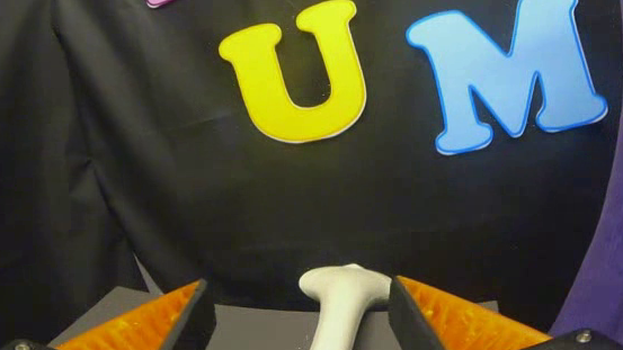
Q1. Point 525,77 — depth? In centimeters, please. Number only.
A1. 57.5

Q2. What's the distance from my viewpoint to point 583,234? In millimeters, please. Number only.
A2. 635

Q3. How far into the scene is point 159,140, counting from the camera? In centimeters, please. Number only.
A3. 85.6

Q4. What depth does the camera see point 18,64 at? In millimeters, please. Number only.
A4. 683

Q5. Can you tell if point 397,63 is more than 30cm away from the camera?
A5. Yep.

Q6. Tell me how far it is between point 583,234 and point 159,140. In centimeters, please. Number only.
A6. 102.3

